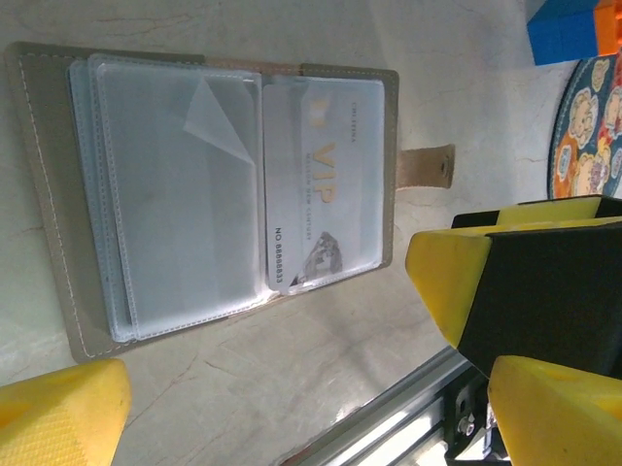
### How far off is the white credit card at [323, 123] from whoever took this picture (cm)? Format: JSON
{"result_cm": 16.6}

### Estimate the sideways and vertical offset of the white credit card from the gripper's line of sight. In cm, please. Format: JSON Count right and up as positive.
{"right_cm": 0.7, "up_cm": 4.3}

